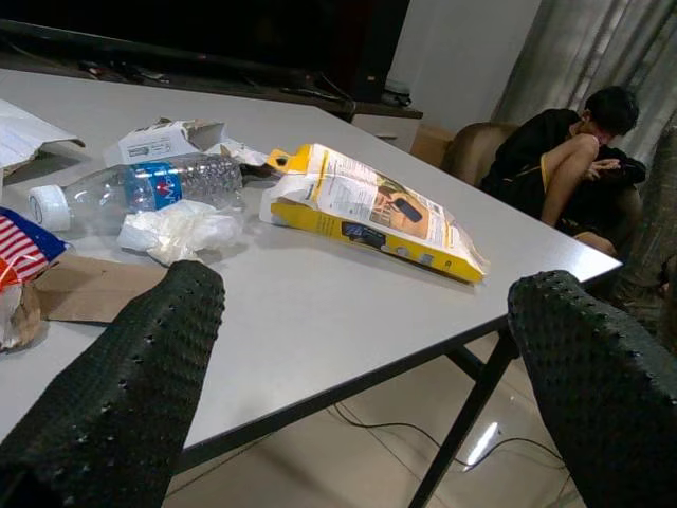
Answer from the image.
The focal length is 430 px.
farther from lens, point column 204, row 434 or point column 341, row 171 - Point column 341, row 171.
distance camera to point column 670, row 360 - 0.063m.
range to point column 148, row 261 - 0.290m.
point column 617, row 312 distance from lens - 0.073m.
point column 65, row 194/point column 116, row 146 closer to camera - Point column 65, row 194.
